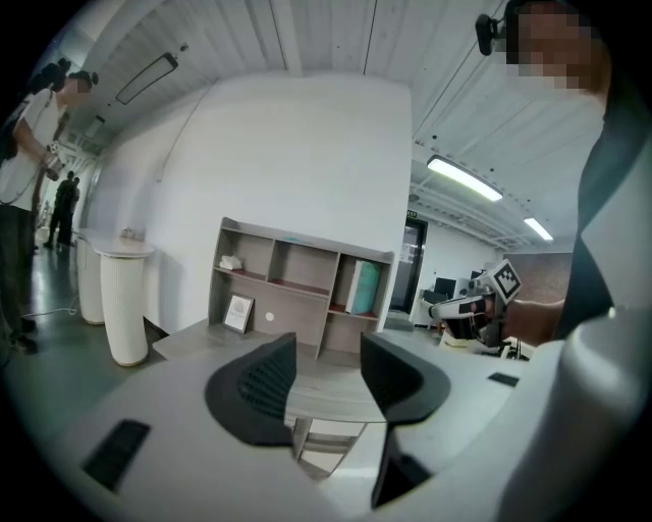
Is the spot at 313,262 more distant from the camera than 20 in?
Yes

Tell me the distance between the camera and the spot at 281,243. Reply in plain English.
It's about 31 in away.

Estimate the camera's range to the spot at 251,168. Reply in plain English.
That's 32 in.

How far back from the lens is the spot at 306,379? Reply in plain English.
It's about 21 in away.

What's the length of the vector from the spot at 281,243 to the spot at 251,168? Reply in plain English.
Estimated: 21 in.

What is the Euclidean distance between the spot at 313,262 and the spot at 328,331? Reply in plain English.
Best guess: 16 in.

